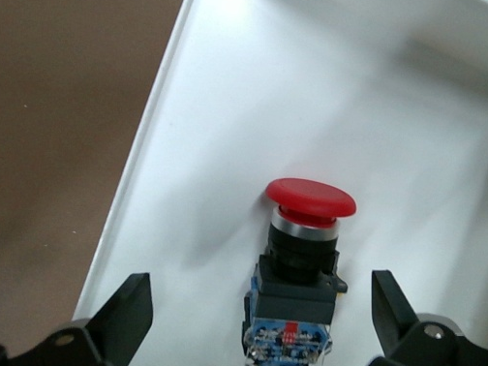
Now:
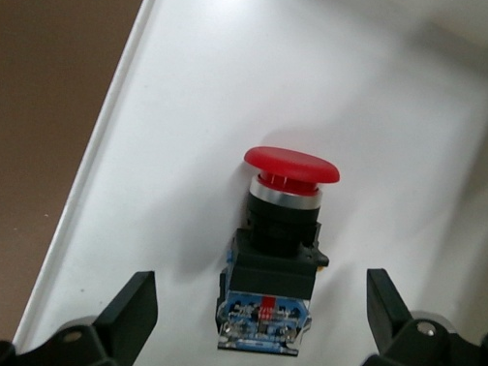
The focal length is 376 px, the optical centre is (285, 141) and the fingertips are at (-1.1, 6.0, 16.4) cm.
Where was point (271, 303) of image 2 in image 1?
[294, 328]
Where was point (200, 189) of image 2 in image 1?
[224, 218]
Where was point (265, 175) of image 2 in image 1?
[285, 209]
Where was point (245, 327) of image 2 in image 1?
[270, 351]
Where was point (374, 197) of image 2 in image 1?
[389, 219]
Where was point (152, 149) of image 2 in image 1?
[178, 182]
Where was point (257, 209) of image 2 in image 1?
[278, 241]
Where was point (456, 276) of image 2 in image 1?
[473, 290]
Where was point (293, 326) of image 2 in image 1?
[315, 349]
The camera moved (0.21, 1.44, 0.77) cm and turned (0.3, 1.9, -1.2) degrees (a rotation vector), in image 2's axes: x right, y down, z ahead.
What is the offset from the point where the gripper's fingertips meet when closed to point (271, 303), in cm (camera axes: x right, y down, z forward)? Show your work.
Match in image 1: (294, 328)
Lens distortion: small
With the camera's turn undone = (294, 328) rotated by (-0.3, -1.9, 1.2) degrees = (278, 330)
Shift in y = 330 - 303 = 27 px
Pixels from centre = 330 - 141 = 189 px
Depth = (focal length * move down - pixels from centre * move ahead) / shift = (376 * 1.44 - 189 * 0.77) / 27 = (541.44 - 145.53) / 27 = 395.91 / 27 = 14.7 cm
Right of the camera = (x - centre x) * depth / focal length = (271 - 285) * 14.7 / 376 = -0.5 cm
Down from the camera = (y - centre y) * depth / focal length = (303 - 141) * 14.7 / 376 = 6.3 cm
From the fingertips = (right, down, depth) - fingertips = (-0.5, 6.3, 14.7) - (-1.1, 6.0, 16.4) = (0.6, 0.3, -1.7) cm
Between the fingers? yes
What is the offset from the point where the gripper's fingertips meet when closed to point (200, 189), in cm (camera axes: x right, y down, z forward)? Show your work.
Match in image 1: (224, 218)
Lens distortion: small
With the camera's turn undone = (224, 218) rotated by (-0.3, -1.9, 1.2) degrees = (209, 219)
Shift in y = 219 - 189 = 30 px
Pixels from centre = 219 - 141 = 78 px
Depth = (focal length * move down - pixels from centre * move ahead) / shift = (376 * 1.44 - 78 * 0.77) / 30 = (541.44 - 60.06) / 30 = 481.38 / 30 = 16.0 cm
Right of the camera = (x - centre x) * depth / focal length = (200 - 285) * 16.0 / 376 = -3.6 cm
Down from the camera = (y - centre y) * depth / focal length = (189 - 141) * 16.0 / 376 = 2.0 cm
From the fingertips = (right, down, depth) - fingertips = (-3.6, 2.0, 16.0) - (-1.1, 6.0, 16.4) = (-2.5, -4.0, -0.4) cm
Between the fingers? no
